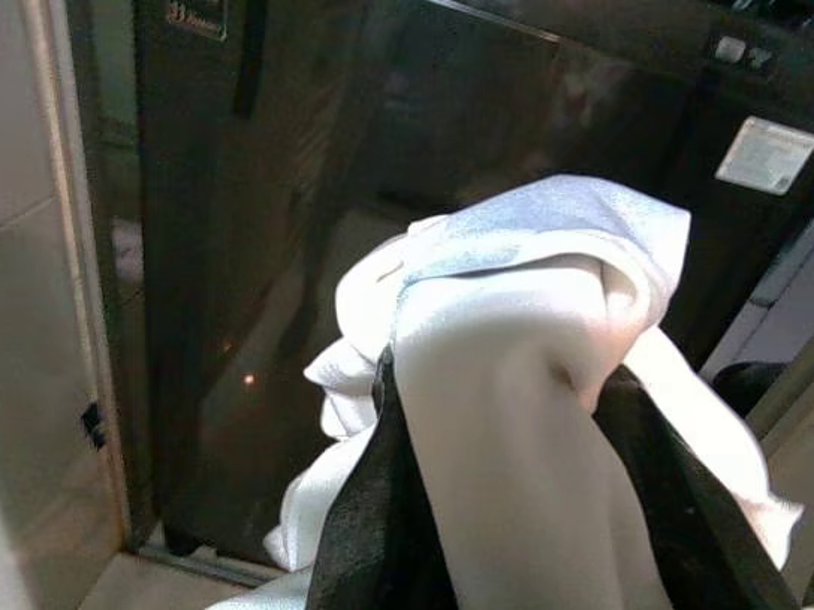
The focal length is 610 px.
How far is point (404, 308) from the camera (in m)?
0.069
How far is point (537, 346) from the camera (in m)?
0.061
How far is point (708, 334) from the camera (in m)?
0.568
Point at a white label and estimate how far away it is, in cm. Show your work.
Location: (766, 156)
Edge pixels: (731, 146), (802, 167)
Apparent size = √((802 - 731)² + (167 - 146)²) = 74 px
Physical size ≈ 5.9 cm
Depth = focal length × physical size / apparent size = 610 × 5.9 / 74 = 48.6 cm
